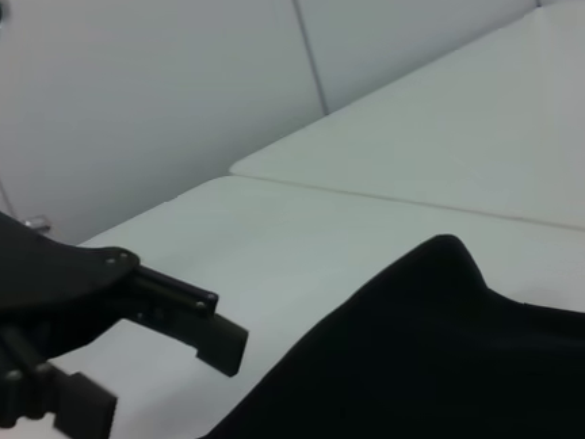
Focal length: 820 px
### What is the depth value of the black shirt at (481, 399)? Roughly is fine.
38 centimeters

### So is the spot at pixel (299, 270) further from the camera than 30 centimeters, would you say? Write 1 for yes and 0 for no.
1

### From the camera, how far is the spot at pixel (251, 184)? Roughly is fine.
82 centimeters

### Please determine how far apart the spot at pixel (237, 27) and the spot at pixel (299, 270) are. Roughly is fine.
41 centimeters

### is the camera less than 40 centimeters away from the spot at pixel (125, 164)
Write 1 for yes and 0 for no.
0

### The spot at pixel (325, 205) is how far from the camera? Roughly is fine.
71 centimeters

